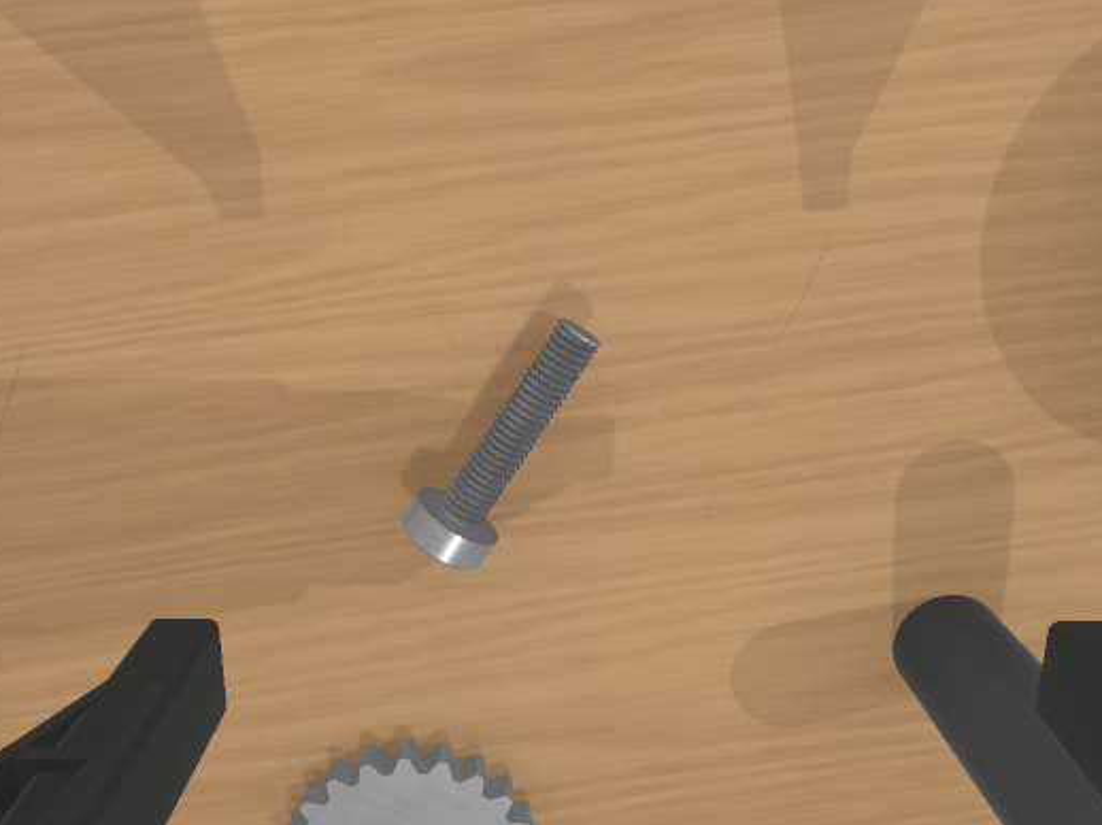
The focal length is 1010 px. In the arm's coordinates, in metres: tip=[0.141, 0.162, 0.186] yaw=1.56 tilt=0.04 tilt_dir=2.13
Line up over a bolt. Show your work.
Bolt: pixel (498, 456)
Going straight down, the gripper lands at: (584, 428)
Error right in the picture ≈ -0.018 m
Error up in the picture ≈ -0.001 m
Picture right, in the arm's axes = (cos(yaw), sin(yaw)) = (cos(1.56), sin(1.56)) = (0.011, 1.000)
Picture up, in the arm's axes = (-sin(yaw), cos(yaw)) = (-1.000, 0.011)
Move = error right × picture right + error up × picture up = -0.018 × (0.011, 1.000) + (-0.001) × (-1.000, 0.011) = (0.001, -0.018) m
Goal = tip + move = (0.141, 0.162) + (0.001, -0.018) = (0.142, 0.144) m
Distance to move = √(0.001² + (-0.018)²) = 0.018 m
Lined up before moving (within 0.02 m)? 0.018 < 0.02, so yes
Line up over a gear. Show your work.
Gear: pixel (413, 815)
Going straight down, the gripper lands at: (584, 428)
Error right in the picture ≈ -0.038 m
Error up in the picture ≈ -0.088 m
Picture right, in the arm's axes = (cos(yaw), sin(yaw)) = (cos(1.56), sin(1.56)) = (0.011, 1.000)
Picture up, in the arm's axes = (-sin(yaw), cos(yaw)) = (-1.000, 0.011)
Move = error right × picture right + error up × picture up = -0.038 × (0.011, 1.000) + (-0.088) × (-1.000, 0.011) = (0.088, -0.039) m
Goal = tip + move = (0.141, 0.162) + (0.088, -0.039) = (0.229, 0.123) m
Distance to move = √(0.088² + (-0.039)²) = 0.096 m
Lined up before moving (within 0.02 m)? 0.096 ≥ 0.02, so no
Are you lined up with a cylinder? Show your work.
Cylinder: pixel (1015, 749)
Going straight down, the gripper lands at: (584, 428)
Error right in the picture ≈ 0.073 m
Error up in the picture ≈ -0.044 m
Picture right, in the arm's axes = (cos(yaw), sin(yaw)) = (cos(1.56), sin(1.56)) = (0.011, 1.000)
Picture up, in the arm's axes = (-sin(yaw), cos(yaw)) = (-1.000, 0.011)
Move = error right × picture right + error up × picture up = 0.073 × (0.011, 1.000) + (-0.044) × (-1.000, 0.011) = (0.045, 0.073) m
Goal = tip + move = (0.141, 0.162) + (0.045, 0.073) = (0.186, 0.235) m
Distance to move = √(0.045² + 0.073²) = 0.086 m
Lined up (within 0.02 m)? 0.086 ≥ 0.02, so no
